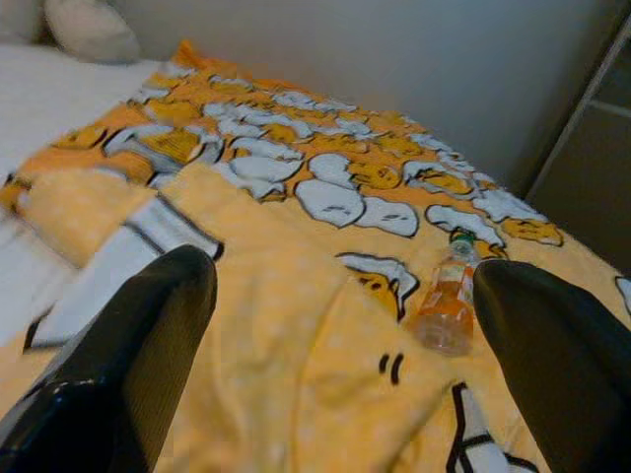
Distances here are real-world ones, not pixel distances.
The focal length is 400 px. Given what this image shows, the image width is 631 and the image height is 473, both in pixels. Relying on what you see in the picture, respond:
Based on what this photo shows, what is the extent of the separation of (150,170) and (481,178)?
704 mm

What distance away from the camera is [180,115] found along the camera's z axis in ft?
2.58

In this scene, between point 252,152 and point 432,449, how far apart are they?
56.8cm

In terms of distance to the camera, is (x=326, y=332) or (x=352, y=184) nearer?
(x=326, y=332)

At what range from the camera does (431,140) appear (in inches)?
43.70

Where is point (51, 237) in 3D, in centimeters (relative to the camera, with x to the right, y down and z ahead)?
(-24.8, 0.3, 37.5)

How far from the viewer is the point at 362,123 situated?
1.10 metres

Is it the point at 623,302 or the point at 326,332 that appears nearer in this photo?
the point at 326,332

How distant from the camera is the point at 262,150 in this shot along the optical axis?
0.74m

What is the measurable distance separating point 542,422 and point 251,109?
957mm

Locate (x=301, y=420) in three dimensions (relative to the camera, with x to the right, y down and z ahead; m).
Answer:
(-0.009, 0.126, 0.269)

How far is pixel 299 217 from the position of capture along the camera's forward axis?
1.795ft

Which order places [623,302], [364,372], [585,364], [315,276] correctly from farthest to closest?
1. [623,302]
2. [315,276]
3. [364,372]
4. [585,364]

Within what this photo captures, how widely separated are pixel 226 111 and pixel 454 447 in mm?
801

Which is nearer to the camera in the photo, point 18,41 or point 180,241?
point 180,241

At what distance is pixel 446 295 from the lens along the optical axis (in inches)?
16.80

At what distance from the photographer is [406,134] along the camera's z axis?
1089 millimetres

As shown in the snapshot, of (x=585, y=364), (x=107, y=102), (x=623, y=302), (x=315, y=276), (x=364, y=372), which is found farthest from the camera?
(x=107, y=102)

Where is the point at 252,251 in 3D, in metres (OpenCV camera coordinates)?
(-0.054, 0.015, 0.348)

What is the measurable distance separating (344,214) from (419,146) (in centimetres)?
52.4

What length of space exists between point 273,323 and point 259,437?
0.08m

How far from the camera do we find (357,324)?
12.53 inches

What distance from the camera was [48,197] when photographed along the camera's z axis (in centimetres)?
39.8
